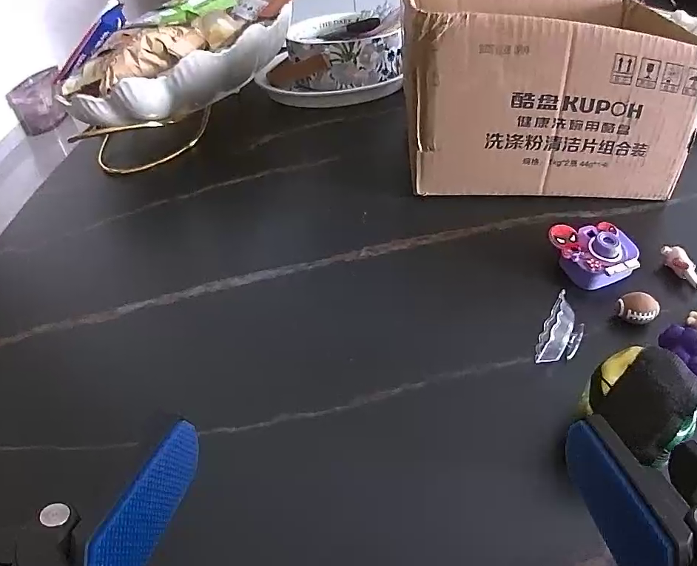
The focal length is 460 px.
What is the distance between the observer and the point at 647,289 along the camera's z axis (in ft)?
0.886

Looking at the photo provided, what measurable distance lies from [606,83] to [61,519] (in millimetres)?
358

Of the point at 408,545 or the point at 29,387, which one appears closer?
the point at 408,545

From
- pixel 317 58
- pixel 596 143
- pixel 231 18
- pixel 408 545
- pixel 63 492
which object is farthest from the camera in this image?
pixel 317 58

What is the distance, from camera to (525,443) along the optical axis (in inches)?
8.42

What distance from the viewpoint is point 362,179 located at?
0.385 metres

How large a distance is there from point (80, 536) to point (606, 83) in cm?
35.6

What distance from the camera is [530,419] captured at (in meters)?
0.223

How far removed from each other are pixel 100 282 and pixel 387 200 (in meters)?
0.244

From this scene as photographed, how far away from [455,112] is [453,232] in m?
0.088

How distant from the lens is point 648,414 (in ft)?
0.519

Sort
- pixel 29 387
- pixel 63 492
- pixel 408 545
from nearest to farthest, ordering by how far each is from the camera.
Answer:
pixel 408 545
pixel 63 492
pixel 29 387

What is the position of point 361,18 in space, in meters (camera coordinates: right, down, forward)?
(0.012, -0.350, 0.532)

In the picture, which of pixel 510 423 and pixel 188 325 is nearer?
pixel 510 423

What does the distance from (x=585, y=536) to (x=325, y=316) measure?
0.651 ft

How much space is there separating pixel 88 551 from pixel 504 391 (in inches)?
8.68

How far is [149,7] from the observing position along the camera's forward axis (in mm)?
2740

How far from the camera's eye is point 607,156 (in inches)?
12.17

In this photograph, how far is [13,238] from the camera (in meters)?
0.402

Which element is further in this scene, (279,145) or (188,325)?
(279,145)

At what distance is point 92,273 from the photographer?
34.3 cm

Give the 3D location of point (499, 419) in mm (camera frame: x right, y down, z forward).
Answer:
(79, 73, 225)

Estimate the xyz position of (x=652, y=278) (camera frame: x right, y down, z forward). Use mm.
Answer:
(218, -4, 276)
